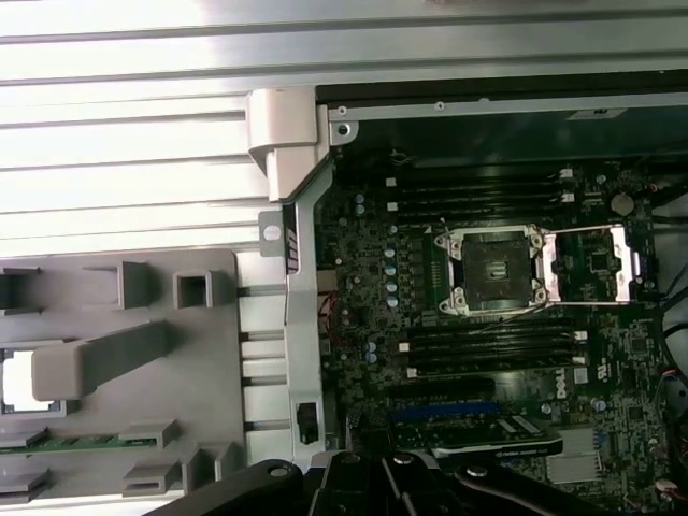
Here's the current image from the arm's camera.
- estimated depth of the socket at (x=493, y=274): 14.3 in
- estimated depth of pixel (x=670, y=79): 8.6 in
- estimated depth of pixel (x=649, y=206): 14.6 in
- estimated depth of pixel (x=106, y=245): 14.9 in
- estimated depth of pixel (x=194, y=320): 14.7 in
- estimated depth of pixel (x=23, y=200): 14.9 in
